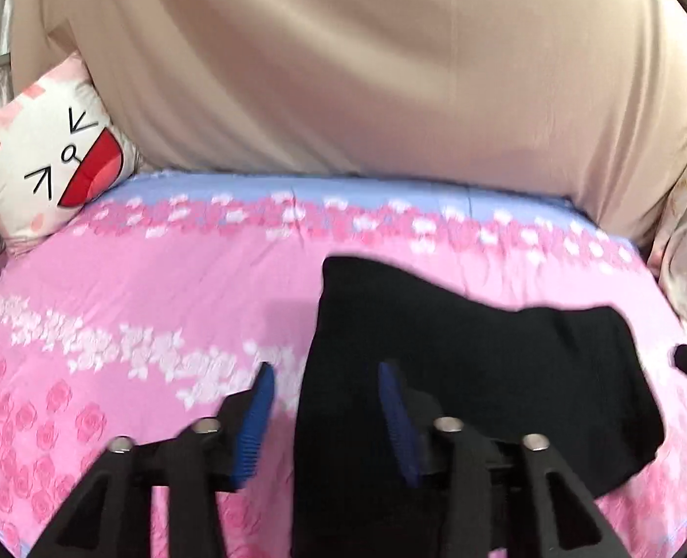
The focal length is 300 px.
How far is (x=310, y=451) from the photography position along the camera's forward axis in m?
0.167

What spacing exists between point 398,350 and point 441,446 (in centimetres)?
14.2

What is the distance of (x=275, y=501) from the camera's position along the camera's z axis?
15.6cm

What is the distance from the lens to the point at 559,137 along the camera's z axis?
0.369m

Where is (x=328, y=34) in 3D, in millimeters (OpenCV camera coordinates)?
(-15, -321, 299)

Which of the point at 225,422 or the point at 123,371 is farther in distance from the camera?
the point at 123,371

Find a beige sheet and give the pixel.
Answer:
(354, 68)

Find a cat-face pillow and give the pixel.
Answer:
[46, 161]

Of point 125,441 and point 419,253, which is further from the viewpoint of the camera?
point 419,253

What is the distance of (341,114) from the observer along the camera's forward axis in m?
0.400

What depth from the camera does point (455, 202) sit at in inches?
19.28

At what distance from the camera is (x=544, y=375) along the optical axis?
19.6cm

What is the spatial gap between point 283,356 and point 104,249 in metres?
0.346

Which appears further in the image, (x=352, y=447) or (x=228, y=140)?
(x=228, y=140)

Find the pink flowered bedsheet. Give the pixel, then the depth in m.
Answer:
(132, 304), 0.277 m

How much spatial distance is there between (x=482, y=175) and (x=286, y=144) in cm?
34.6

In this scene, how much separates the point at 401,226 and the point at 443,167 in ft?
0.497

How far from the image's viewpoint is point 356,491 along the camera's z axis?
0.463 feet

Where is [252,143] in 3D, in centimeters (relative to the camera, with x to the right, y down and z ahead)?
(-15.6, -23.9, 47.5)

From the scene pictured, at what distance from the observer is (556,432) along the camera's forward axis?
0.161 meters
